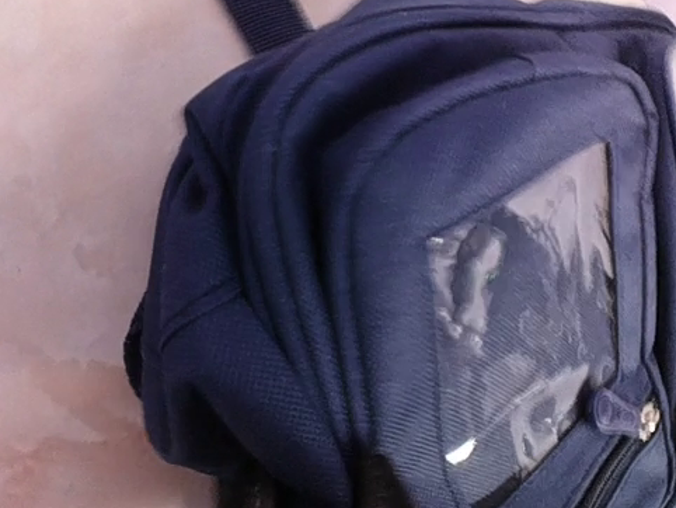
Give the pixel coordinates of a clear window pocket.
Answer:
(533, 313)

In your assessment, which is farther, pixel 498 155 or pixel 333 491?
pixel 498 155

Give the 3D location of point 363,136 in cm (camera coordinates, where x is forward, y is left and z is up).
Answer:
(9.3, -0.5, 2.2)

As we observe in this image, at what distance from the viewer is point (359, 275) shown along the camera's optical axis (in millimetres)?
89

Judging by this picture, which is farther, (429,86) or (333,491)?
(429,86)

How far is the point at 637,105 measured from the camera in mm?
144

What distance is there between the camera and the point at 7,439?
86 mm

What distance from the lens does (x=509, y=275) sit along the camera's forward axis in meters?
0.127

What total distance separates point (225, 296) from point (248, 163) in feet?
0.080

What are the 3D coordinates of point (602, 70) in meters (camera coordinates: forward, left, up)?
(0.132, -0.083, 0.055)

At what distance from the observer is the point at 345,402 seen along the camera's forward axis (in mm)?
87

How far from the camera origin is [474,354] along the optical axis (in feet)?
0.398

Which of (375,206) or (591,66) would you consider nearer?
(375,206)

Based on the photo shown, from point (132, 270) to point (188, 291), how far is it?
1.21 inches

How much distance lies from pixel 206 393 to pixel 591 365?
134 mm

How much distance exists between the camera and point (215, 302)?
0.284ft

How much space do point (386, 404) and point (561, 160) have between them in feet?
0.265

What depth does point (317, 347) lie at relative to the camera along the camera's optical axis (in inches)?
3.37
